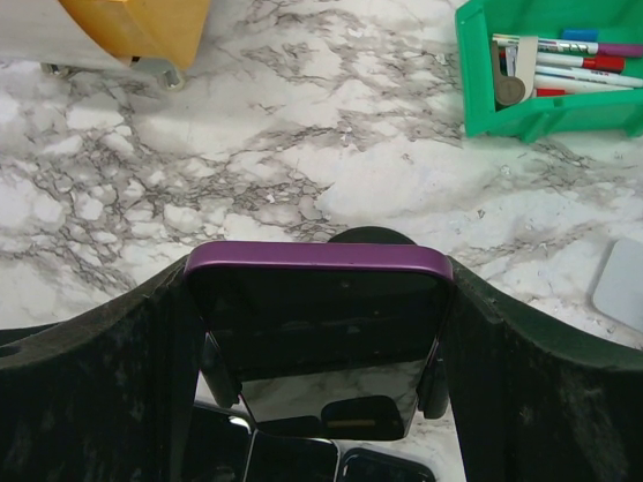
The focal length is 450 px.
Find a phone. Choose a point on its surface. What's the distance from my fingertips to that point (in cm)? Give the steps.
Where the fingertips would meet: at (320, 268), depth: about 14.9 cm
Phone: at (326, 329), depth: about 13.5 cm
Forward = object depth - fingertip depth = 13.5 - 14.9 = -1.4 cm
Right of the fingertips: about 0.2 cm
Down from the fingertips: about 1.7 cm
Distance = sqrt(forward^2 + right^2 + down^2) = sqrt((-1.4)^2 + 0.2^2 + 1.7^2) = 2.2 cm
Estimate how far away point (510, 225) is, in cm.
38.6
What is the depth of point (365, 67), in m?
0.43
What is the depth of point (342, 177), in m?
0.41
